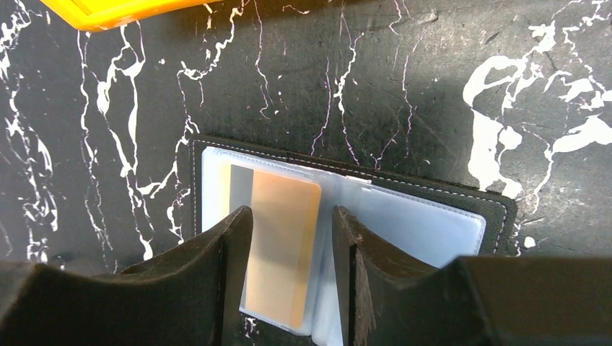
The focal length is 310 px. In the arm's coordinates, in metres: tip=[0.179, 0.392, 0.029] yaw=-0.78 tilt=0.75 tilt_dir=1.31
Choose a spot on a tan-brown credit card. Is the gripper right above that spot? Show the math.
Tan-brown credit card: pixel (283, 238)
Where the gripper would land: (295, 209)
Gap right in the image ≈ -0.007 m
Gap up in the image ≈ -0.017 m
Image right, in the arm's axes = (cos(yaw), sin(yaw)) = (cos(-0.78), sin(-0.78)) = (0.711, -0.703)
Image up, in the arm's axes = (-sin(yaw), cos(yaw)) = (0.703, 0.711)
Move = gap right * image right + gap up * image up = -0.007 * (0.711, -0.703) + (-0.017) * (0.703, 0.711) = (-0.017, -0.007) m
Target = tip + move = (0.179, 0.392) + (-0.017, -0.007) = (0.162, 0.385) m
Length of the move = sqrt((-0.017)^2 + (-0.007)^2) = 0.018 m
Lined up (within 0.02 m)? 0.018 < 0.02, so yes
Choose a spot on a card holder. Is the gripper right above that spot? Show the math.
Card holder: pixel (426, 227)
Where the gripper would land: (295, 209)
Gap right in the image ≈ 0.061 m
Gap up in the image ≈ -0.002 m
Image right, in the arm's axes = (cos(yaw), sin(yaw)) = (cos(-0.78), sin(-0.78)) = (0.711, -0.703)
Image up, in the arm's axes = (-sin(yaw), cos(yaw)) = (0.703, 0.711)
Move = gap right * image right + gap up * image up = 0.061 * (0.711, -0.703) + (-0.002) * (0.703, 0.711) = (0.042, -0.044) m
Target = tip + move = (0.179, 0.392) + (0.042, -0.044) = (0.221, 0.348) m
Length of the move = sqrt(0.042^2 + (-0.044)^2) = 0.061 m
Lined up (within 0.02 m)? 0.061 >= 0.02, so no
